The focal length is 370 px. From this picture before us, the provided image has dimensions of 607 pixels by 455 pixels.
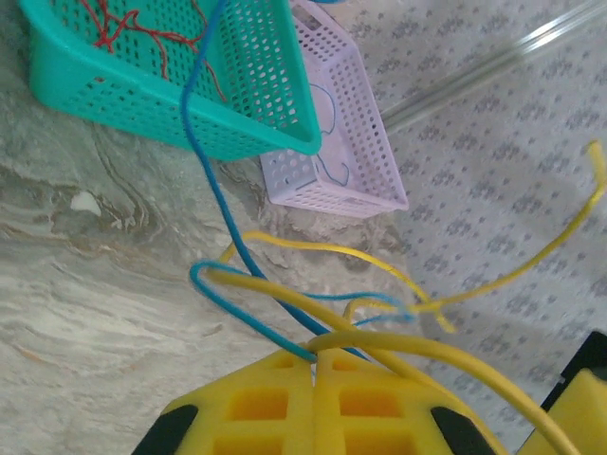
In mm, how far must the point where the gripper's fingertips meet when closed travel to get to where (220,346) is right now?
262

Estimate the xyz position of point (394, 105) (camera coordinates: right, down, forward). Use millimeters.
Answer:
(201, -286, 868)

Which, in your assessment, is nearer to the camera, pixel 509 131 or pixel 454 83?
pixel 509 131

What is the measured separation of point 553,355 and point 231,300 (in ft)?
1.85

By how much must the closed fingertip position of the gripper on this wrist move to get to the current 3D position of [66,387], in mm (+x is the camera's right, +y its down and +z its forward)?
(-154, 66, 140)

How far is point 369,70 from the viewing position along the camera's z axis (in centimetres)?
75.6

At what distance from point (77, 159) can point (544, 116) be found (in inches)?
30.08

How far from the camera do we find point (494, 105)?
75.8cm

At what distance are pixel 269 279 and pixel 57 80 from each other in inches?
10.22

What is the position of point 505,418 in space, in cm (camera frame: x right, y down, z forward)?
(34.1, 32.8, 63.4)

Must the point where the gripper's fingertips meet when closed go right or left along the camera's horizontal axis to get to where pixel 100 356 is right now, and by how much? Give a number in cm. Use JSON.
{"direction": "left", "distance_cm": 14.4}

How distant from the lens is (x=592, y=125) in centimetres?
64.5

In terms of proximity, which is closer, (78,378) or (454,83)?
(78,378)

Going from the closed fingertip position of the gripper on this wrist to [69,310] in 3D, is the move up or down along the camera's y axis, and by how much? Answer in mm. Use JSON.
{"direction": "down", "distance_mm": 21}

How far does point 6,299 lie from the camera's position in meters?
0.22

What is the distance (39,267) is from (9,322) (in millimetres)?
38

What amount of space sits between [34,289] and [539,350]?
27.95 inches

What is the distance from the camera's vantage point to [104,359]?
10.04 inches

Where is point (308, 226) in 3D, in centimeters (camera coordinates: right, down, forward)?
(0.1, -0.3, 50.6)

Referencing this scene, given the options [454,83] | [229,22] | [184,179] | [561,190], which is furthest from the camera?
[454,83]

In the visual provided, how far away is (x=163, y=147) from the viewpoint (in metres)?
0.36

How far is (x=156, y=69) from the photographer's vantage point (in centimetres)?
37.6

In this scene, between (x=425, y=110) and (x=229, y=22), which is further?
(x=425, y=110)

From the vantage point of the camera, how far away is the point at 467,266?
73.1 centimetres

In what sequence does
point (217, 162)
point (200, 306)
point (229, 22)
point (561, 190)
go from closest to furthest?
point (200, 306), point (217, 162), point (229, 22), point (561, 190)

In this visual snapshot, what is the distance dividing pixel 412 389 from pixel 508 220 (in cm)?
72.9

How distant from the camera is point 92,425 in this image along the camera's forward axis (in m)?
0.24
